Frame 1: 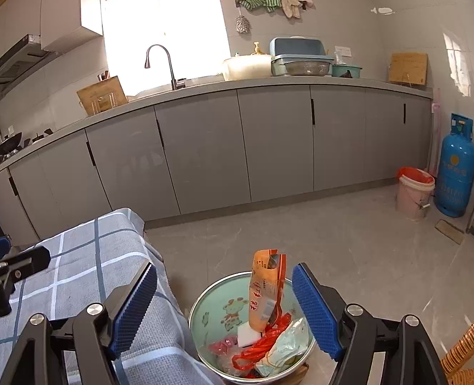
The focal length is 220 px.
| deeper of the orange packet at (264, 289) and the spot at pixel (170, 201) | spot at pixel (170, 201) |
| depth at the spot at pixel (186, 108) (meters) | 1.039 |
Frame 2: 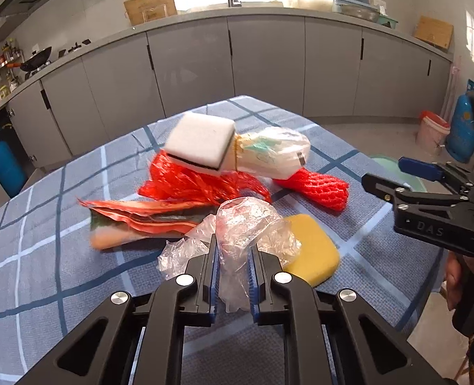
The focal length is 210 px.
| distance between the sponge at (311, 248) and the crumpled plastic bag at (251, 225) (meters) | 0.079 |
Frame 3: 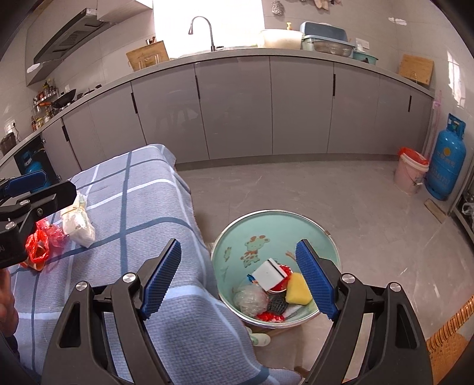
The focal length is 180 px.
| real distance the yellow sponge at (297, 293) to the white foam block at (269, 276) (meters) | 0.068 |
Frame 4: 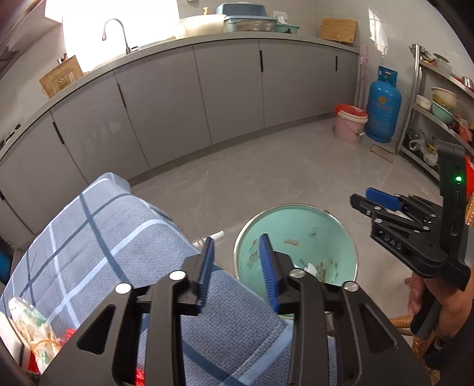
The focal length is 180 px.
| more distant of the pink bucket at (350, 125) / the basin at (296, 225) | pink bucket |
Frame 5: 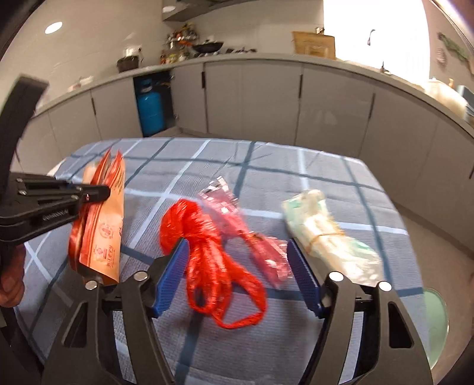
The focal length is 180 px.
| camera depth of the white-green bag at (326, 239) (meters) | 0.155 |
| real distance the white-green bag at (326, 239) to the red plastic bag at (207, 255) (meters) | 0.109 |
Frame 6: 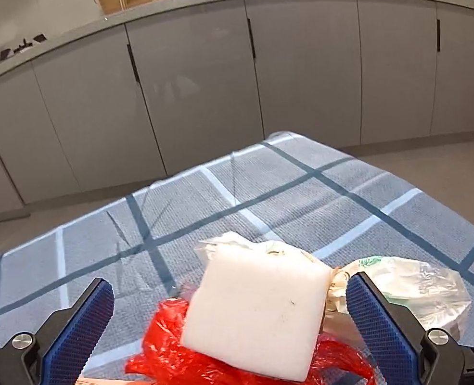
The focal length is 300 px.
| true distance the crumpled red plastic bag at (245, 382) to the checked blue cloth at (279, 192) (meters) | 0.241 |
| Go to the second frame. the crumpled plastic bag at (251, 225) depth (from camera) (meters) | 0.128 |
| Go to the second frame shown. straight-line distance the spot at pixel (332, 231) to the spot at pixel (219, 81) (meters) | 1.092 |
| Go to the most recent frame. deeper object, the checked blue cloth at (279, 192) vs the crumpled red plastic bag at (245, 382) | checked blue cloth |
